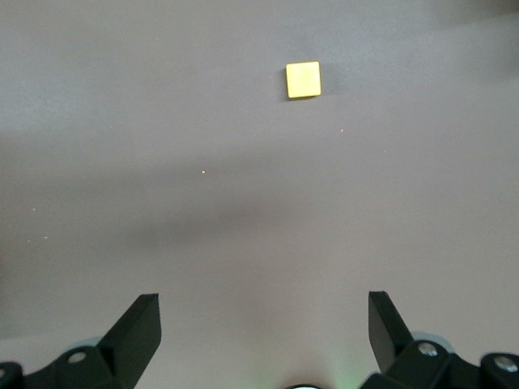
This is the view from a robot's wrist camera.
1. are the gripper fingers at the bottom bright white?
no, they're black
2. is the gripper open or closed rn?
open
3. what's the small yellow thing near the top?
It's a small cube-shaped block.
4. Can you tell me the distance from the gripper's fingers to the block at pixel (x=303, y=79)?
42.8 centimeters
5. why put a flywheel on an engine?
It stores rotational energy to smooth out the speed between power strokes.
